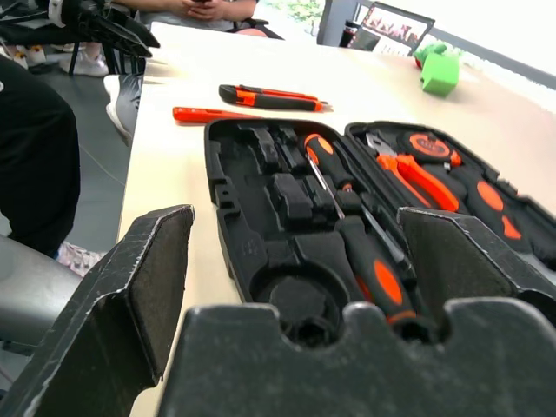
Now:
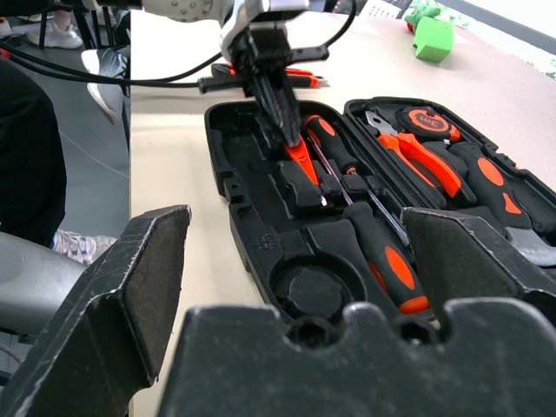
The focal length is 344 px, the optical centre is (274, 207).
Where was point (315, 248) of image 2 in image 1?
[302, 257]
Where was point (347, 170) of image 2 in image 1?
[342, 187]
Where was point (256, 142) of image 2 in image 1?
[255, 156]
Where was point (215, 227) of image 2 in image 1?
[203, 233]
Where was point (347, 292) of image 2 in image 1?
[332, 303]
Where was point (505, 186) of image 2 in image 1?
[505, 211]
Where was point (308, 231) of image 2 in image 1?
[296, 241]
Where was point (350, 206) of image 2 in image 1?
[342, 220]
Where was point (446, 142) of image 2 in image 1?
[447, 166]
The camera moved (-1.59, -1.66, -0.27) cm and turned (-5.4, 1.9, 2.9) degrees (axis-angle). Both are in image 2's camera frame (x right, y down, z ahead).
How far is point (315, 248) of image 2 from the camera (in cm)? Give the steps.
Same point in image 1: (302, 257)
Lens distortion: small
Corrected for the turn = (302, 257) rotated by (5.4, -1.9, -2.9) degrees = (292, 223)
Parallax in y = 223 - 248 = -25 px
Pixels from centre = 223 - 207 = 16 px
Depth = (focal length * move down - pixels from centre * move ahead) / parallax = (344 * (-1.66) - 16 * (-0.27)) / (-25) = (-571.04 - (-4.32)) / (-25) = -566.72 / (-25) = 22.7 cm
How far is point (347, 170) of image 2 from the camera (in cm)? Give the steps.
Same point in image 1: (342, 187)
Lens distortion: small
Corrected for the turn = (342, 187) rotated by (5.4, -1.9, -2.9) degrees = (329, 151)
Parallax in y = 151 - 170 = -19 px
Pixels from centre = 151 - 207 = -56 px
Depth = (focal length * move down - pixels from centre * move ahead) / parallax = (344 * (-1.66) - (-56) * (-0.27)) / (-19) = (-571.04 - 15.12) / (-19) = -586.16 / (-19) = 30.9 cm
